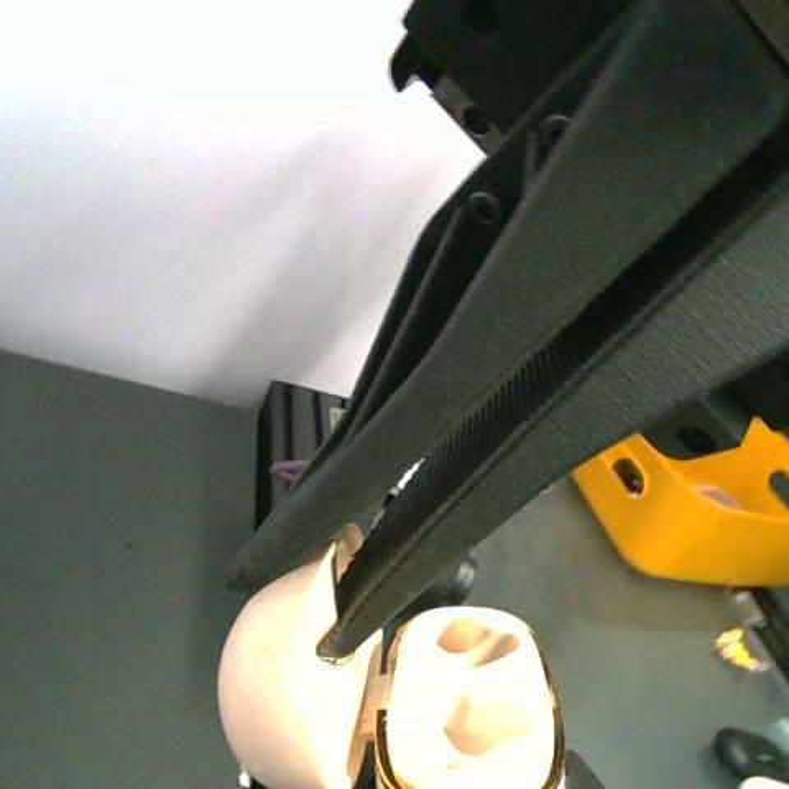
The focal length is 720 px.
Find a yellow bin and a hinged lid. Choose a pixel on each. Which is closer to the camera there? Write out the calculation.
Yellow bin: at (717, 510), depth ≈ 67.0 cm
Hinged lid: at (270, 674), depth ≈ 8.6 cm
Depths: 8.6 < 67.0
Closer: hinged lid
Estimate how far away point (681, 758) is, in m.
0.545
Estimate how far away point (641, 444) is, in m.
0.714
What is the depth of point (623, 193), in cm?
8.2
